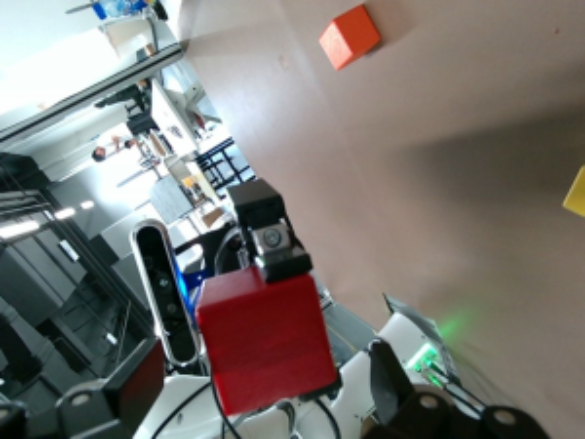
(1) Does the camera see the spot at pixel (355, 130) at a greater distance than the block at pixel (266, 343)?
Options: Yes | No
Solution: Yes
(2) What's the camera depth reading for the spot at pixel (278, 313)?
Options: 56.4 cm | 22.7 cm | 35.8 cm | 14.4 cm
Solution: 14.4 cm
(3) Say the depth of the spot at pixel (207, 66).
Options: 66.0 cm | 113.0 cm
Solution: 113.0 cm
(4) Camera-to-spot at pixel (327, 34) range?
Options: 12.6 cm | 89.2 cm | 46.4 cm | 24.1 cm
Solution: 46.4 cm
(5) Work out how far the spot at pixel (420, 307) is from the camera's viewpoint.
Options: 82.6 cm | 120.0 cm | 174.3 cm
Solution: 82.6 cm
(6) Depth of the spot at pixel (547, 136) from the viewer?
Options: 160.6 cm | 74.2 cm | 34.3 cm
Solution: 34.3 cm
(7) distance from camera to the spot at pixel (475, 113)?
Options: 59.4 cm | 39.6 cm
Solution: 39.6 cm
